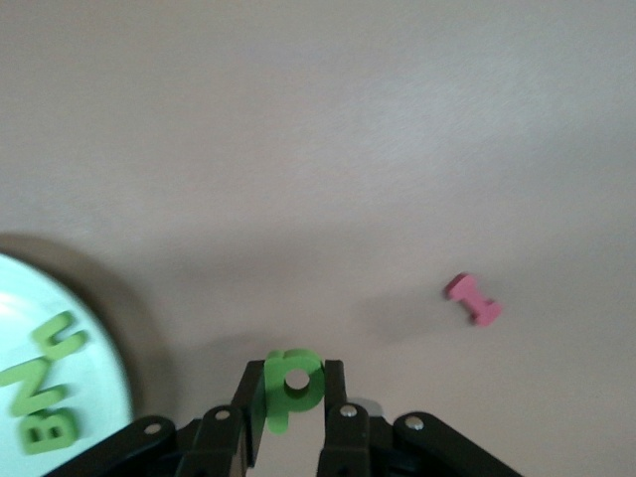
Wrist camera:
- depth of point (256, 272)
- 23.1 centimetres.
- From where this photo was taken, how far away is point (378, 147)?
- 22.3 centimetres.
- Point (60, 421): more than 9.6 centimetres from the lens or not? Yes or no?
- Yes.
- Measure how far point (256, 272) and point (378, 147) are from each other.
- 10.3 centimetres.
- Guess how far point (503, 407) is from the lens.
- 24.2 centimetres.
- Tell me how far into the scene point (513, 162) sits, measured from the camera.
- 22.5 centimetres.
